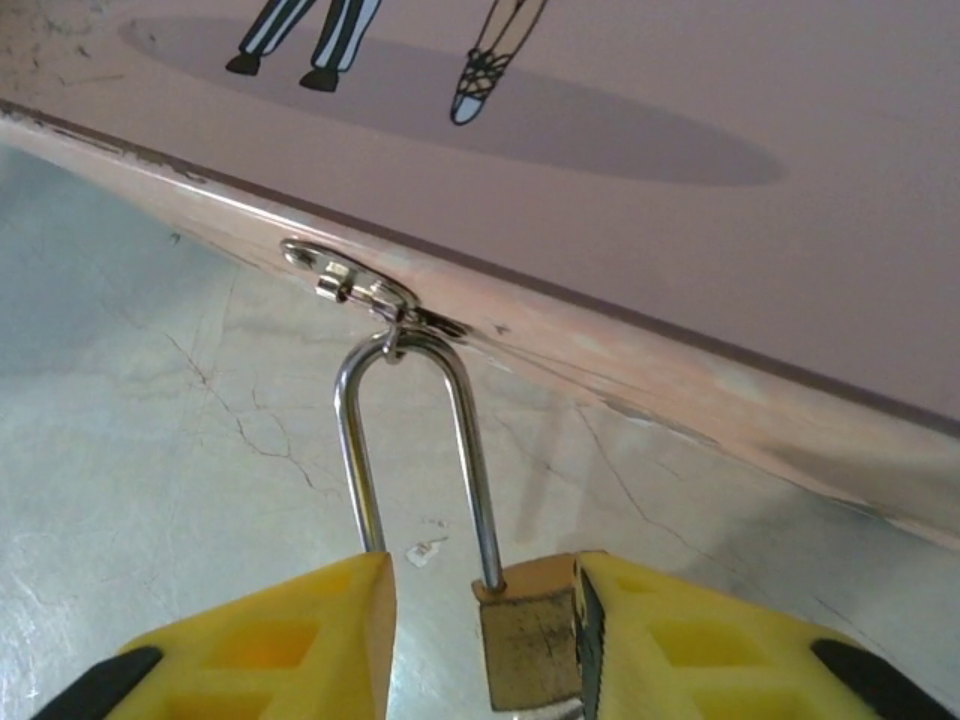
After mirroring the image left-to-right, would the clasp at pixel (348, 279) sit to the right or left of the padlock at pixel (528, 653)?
right
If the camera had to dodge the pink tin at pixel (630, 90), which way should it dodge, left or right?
left
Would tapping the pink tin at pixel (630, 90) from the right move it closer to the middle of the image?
yes
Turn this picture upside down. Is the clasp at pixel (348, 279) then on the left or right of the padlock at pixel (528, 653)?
right
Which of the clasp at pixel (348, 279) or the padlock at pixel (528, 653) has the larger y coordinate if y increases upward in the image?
the clasp
